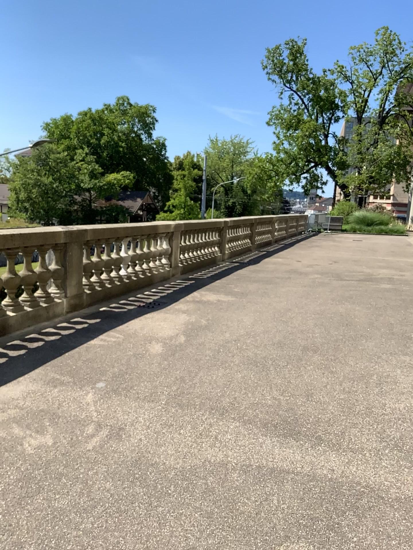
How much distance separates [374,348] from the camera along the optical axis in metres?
4.66

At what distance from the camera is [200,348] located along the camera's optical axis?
4.66m

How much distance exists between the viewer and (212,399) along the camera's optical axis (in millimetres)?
3473

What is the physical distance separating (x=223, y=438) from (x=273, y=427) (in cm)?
37

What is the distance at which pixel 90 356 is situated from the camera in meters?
4.28

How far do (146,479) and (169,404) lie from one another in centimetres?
92

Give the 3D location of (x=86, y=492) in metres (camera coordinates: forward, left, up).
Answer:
(2.33, 0.61, -1.13)

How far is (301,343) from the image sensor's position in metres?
4.84

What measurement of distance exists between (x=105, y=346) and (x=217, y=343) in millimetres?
1147

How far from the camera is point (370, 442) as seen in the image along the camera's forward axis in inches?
115

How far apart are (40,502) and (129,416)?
3.13 feet

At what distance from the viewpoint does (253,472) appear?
2555 millimetres

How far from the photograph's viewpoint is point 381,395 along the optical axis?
361 cm

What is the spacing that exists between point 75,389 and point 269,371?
1652 millimetres

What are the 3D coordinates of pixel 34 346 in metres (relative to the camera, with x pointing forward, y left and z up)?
(4.71, 1.76, -0.79)

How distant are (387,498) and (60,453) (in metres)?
1.81

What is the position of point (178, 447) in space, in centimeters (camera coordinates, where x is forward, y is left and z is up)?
(279, 16, -108)

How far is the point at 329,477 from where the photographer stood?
254cm
